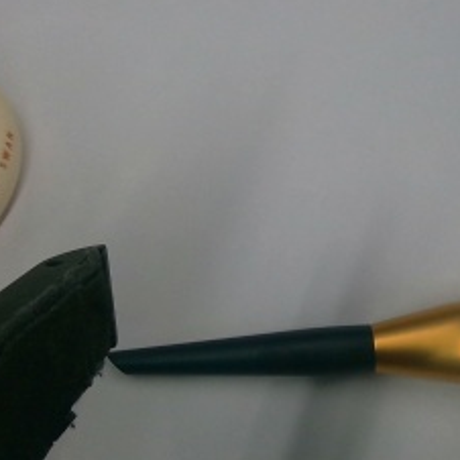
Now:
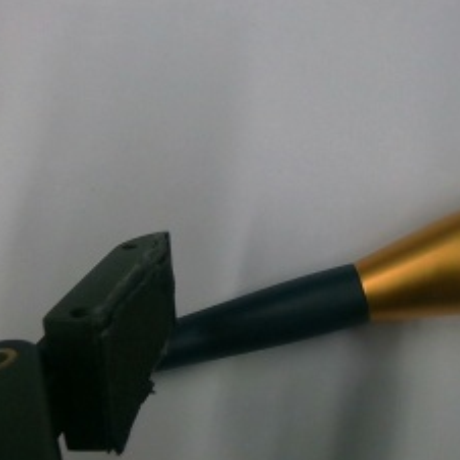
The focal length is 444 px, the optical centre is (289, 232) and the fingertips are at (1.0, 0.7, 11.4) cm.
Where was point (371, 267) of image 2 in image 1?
[384, 330]
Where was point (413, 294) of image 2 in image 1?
[413, 358]
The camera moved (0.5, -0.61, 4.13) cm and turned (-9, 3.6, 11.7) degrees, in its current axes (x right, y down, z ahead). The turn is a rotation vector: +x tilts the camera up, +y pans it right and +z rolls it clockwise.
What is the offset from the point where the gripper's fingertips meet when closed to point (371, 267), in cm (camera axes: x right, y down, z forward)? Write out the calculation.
In image 1: (384, 330)
Lens distortion: small
Corrected for the turn = (384, 330) rotated by (9, -3.6, -11.7) degrees = (364, 241)
Disparity in y = 241 - 267 = -26 px
Pixels from centre = 241 - 232 = 9 px
Depth = (focal length * move down - pixels from centre * move ahead) / disparity = (444 * (-0.61) - 9 * 4.13) / (-26) = (-270.84 - 37.17) / (-26) = -308.01 / (-26) = 11.8 cm
Right of the camera = (x - centre x) * depth / focal length = (371 - 289) * 11.8 / 444 = 2.2 cm
Down from the camera = (y - centre y) * depth / focal length = (267 - 232) * 11.8 / 444 = 0.9 cm
From the fingertips = (right, down, depth) - fingertips = (2.2, 0.9, 11.8) - (1.0, 0.7, 11.4) = (1.2, 0.2, 0.4) cm
If I closed now, would that point be between the fingertips? yes
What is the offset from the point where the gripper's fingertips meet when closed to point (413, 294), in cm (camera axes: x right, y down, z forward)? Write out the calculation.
In image 1: (413, 358)
Lens distortion: small
Corrected for the turn = (413, 358) rotated by (9, -3.6, -11.7) degrees = (396, 261)
Disparity in y = 261 - 294 = -33 px
Pixels from centre = 261 - 232 = 29 px
Depth = (focal length * move down - pixels from centre * move ahead) / disparity = (444 * (-0.61) - 29 * 4.13) / (-33) = (-270.84 - 119.77) / (-33) = -390.61 / (-33) = 11.8 cm
Right of the camera = (x - centre x) * depth / focal length = (413 - 289) * 11.8 / 444 = 3.3 cm
Down from the camera = (y - centre y) * depth / focal length = (294 - 232) * 11.8 / 444 = 1.6 cm
From the fingertips = (right, down, depth) - fingertips = (3.3, 1.6, 11.8) - (1.0, 0.7, 11.4) = (2.3, 0.9, 0.4) cm
If I closed now, would that point be between the fingertips? maybe
